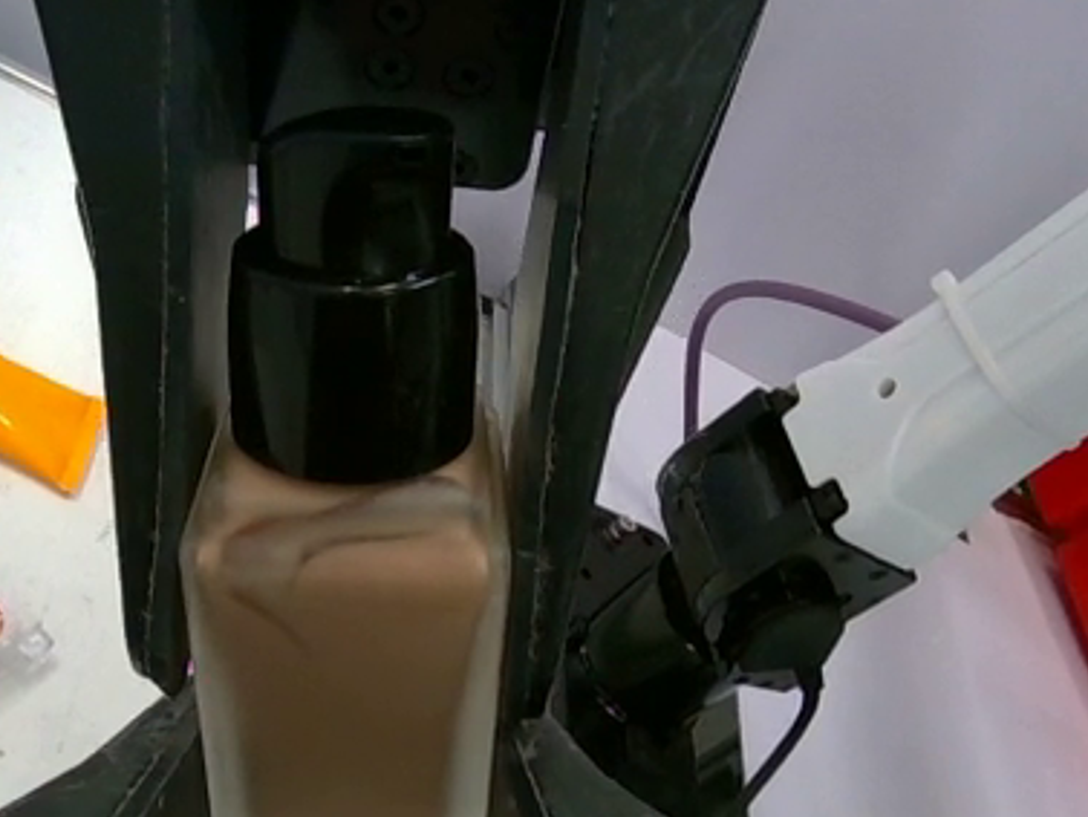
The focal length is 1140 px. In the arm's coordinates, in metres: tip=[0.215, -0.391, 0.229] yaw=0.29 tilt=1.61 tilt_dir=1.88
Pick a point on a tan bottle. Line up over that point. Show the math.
Tan bottle: at (344, 555)
Where the gripper would land: (356, 706)
Offset right in the image: about -0.022 m
Offset up in the image: about -0.017 m, after correcting for the viewing angle (in raw pixels, the point is above the landing spot)
Image right, in the arm's axes = (cos(yaw), sin(yaw)) = (cos(0.29), sin(0.29)) = (0.958, 0.286)
Image up, in the arm's axes = (-sin(yaw), cos(yaw)) = (-0.286, 0.958)
Move = offset right * image right + offset up * image up = -0.022 * (0.958, 0.286) + (-0.017) * (-0.286, 0.958) = (-0.016, -0.023) m
New position = tip + move = (0.215, -0.391) + (-0.016, -0.023) = (0.199, -0.414) m
Distance to move = sqrt((-0.016)^2 + (-0.023)^2) = 0.028 m
Already lined up (within 0.02 m)? 0.028 >= 0.02, so no
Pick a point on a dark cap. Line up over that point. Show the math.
Dark cap: at (350, 316)
Where the gripper would land: (356, 706)
Offset right in the image: about -0.030 m
Offset up in the image: about -0.007 m, after correcting for the viewing angle (in raw pixels, the point is above the landing spot)
Image right, in the arm's axes = (cos(yaw), sin(yaw)) = (cos(0.29), sin(0.29)) = (0.958, 0.286)
Image up, in the arm's axes = (-sin(yaw), cos(yaw)) = (-0.286, 0.958)
Move = offset right * image right + offset up * image up = -0.030 * (0.958, 0.286) + (-0.007) * (-0.286, 0.958) = (-0.027, -0.015) m
New position = tip + move = (0.215, -0.391) + (-0.027, -0.015) = (0.188, -0.406) m
Distance to move = sqrt((-0.027)^2 + (-0.015)^2) = 0.031 m
Already lined up (within 0.02 m)? 0.031 >= 0.02, so no
